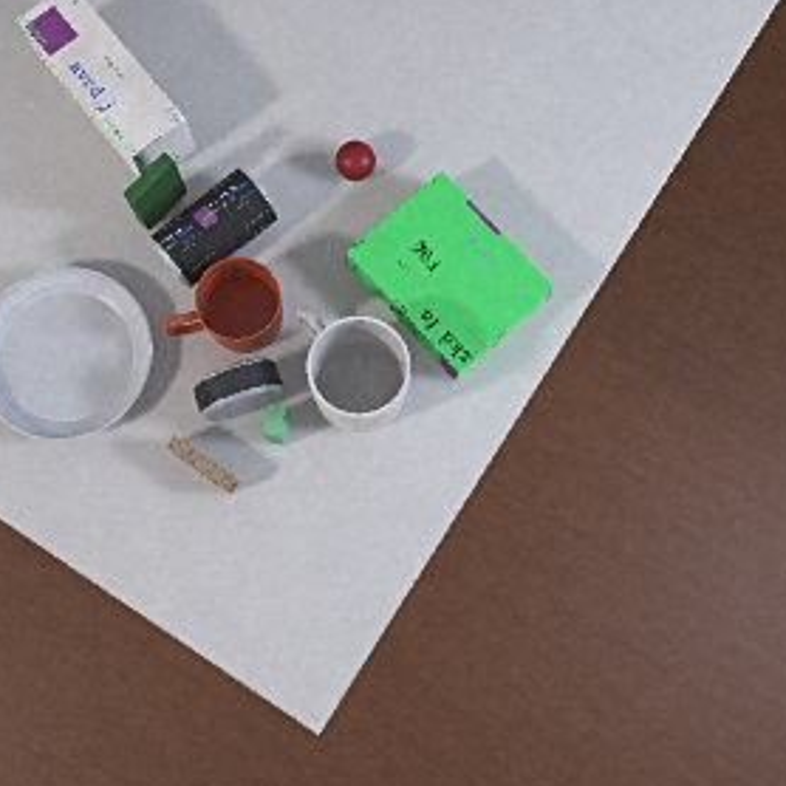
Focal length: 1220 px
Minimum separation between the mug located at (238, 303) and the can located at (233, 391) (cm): 2 centimetres
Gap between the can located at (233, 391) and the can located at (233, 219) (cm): 10 centimetres
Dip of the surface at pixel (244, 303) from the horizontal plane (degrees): 0 degrees
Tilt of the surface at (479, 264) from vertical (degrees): 90 degrees
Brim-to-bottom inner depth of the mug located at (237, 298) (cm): 6 centimetres
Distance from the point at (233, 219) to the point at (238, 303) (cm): 9 centimetres
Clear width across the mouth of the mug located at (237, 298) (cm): 8 centimetres
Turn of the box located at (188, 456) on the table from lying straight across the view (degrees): 34 degrees
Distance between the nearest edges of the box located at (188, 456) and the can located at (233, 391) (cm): 3 centimetres
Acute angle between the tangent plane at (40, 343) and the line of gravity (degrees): 90 degrees
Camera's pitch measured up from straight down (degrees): 11 degrees
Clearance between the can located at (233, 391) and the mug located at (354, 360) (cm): 3 centimetres
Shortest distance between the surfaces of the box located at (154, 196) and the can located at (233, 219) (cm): 2 centimetres
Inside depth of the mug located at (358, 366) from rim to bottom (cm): 9 centimetres
